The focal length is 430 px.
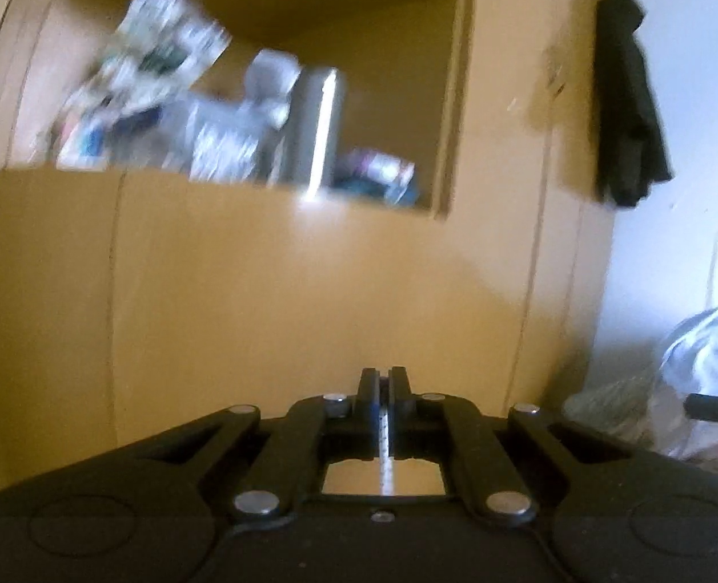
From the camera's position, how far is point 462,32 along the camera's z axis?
1.784 feet

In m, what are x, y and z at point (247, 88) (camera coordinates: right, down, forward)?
(-0.205, -0.365, 0.691)

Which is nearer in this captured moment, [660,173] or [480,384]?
[480,384]

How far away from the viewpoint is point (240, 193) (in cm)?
41.2

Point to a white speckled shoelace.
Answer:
(387, 458)

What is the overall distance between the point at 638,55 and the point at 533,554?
1.640 metres

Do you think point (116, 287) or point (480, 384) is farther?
point (480, 384)

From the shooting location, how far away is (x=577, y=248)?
1194mm

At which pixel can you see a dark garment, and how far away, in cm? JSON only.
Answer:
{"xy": [629, 104], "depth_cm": 100.6}

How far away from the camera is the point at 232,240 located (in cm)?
42.4

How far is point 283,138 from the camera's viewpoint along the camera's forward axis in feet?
1.516

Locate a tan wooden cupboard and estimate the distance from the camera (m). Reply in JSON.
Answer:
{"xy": [266, 298], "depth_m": 0.452}

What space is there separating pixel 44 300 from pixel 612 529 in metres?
0.564

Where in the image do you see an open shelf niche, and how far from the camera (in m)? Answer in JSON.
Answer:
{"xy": [389, 90], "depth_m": 0.616}

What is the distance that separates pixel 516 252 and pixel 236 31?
74.2 centimetres

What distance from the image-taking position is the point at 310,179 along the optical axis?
1.504 feet

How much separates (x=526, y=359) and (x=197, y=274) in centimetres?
85.3

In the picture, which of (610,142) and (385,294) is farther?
(610,142)

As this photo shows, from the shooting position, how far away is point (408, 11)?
585mm

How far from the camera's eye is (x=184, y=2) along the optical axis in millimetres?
490

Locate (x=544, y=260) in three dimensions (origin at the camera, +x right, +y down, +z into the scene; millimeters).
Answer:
(441, -71, 951)
